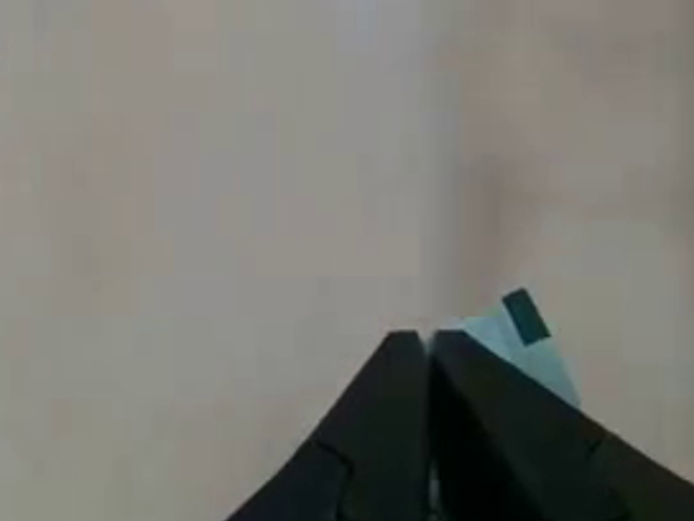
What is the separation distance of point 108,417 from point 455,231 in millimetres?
79

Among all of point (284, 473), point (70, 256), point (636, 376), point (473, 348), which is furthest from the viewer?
point (70, 256)

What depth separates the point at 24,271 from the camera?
0.576 ft

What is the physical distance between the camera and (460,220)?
0.16 m

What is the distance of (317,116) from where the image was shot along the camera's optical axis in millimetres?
169

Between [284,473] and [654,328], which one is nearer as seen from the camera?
[284,473]

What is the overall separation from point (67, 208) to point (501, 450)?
129 millimetres

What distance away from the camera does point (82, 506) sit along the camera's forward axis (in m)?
0.17

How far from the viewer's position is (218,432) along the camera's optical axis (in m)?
0.16

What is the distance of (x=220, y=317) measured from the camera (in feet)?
0.55

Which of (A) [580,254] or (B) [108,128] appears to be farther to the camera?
(B) [108,128]

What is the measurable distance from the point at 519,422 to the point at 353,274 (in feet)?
0.29

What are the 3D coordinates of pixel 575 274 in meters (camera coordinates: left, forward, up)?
(-0.043, 0.156, -0.003)

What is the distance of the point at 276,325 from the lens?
165 millimetres

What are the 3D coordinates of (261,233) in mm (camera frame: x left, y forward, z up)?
(17, 168, 6)

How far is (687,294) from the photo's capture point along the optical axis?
0.15m

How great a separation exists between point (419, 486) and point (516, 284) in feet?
0.31

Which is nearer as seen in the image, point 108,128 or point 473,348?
point 473,348

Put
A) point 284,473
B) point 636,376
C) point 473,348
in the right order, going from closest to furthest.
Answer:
point 284,473 < point 473,348 < point 636,376

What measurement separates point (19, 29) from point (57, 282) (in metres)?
0.06

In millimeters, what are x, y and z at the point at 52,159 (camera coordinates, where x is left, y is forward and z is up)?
(64, 178, 22)

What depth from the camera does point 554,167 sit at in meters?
0.16

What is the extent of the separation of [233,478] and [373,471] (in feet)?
0.33
